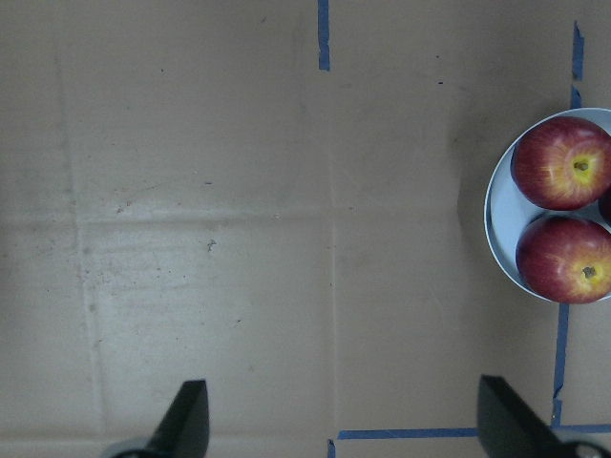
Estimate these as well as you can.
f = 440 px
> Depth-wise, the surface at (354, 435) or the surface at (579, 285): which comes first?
The surface at (579, 285).
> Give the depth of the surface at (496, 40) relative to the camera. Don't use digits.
Forty centimetres.
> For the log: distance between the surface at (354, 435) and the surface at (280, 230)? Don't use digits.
Twenty-three centimetres.
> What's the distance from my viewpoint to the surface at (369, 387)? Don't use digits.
Forty-five centimetres.
